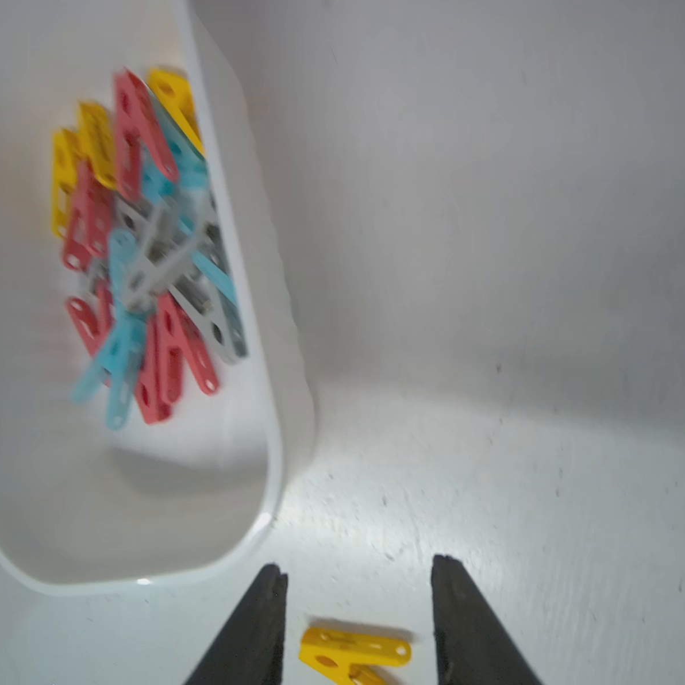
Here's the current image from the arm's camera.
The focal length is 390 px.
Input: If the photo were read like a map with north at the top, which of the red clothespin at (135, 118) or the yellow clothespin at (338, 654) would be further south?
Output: the yellow clothespin
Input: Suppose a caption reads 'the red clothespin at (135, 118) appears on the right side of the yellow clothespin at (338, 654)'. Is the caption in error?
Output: yes
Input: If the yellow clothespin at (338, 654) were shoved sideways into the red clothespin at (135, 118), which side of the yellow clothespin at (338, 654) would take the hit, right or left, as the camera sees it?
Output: left
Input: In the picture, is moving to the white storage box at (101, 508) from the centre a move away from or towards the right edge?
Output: away from
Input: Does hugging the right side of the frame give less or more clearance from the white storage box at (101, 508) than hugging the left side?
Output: more
